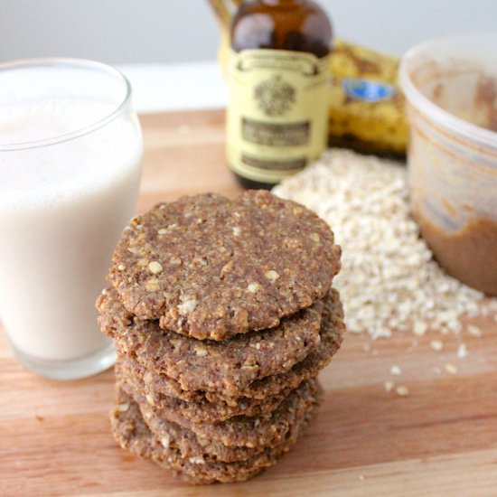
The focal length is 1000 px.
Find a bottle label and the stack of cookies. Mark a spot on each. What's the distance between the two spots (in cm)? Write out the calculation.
Bottle label: at (276, 112), depth ≈ 46.5 cm
Stack of cookies: at (221, 332), depth ≈ 29.5 cm
Offset in the image plane ≈ 9.0 cm
Depth offset = 46.5 - 29.5 = 17.0 cm
Distance = √(offset in the image plane² + depth offset²) = √(9.0² + 17.0²) = 19.2 cm
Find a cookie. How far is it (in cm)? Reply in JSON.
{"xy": [223, 263], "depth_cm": 31.8}
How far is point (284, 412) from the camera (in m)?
0.322
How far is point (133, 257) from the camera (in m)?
0.319
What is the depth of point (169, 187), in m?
0.496
